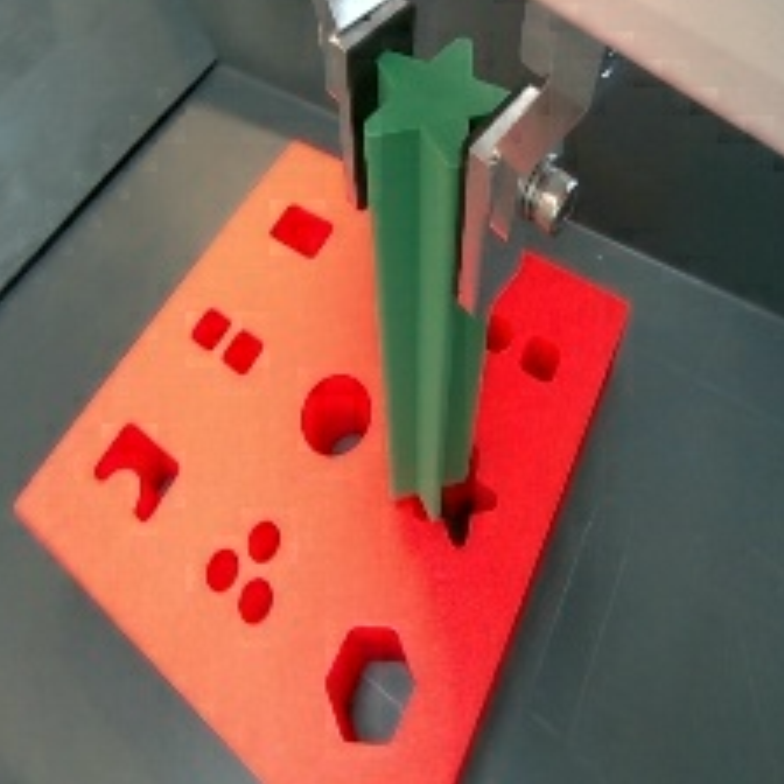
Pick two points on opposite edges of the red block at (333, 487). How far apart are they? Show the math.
True size: about 23.0 cm
Edges: (109, 379), (525, 581)
Size in pixels = sqrt((525 - 109)^2 + (581 - 379)^2) = 462 px
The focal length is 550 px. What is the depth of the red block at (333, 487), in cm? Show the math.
Distance = focal length * true size / size in pixels = 550 * 23.0 / 462 = 27.4 cm
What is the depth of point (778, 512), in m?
0.280
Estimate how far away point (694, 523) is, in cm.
28.3
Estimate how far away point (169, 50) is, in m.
0.490
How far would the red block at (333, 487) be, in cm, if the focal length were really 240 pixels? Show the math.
Distance = focal length * true size / size in pixels = 240 * 23.0 / 462 = 11.9 cm
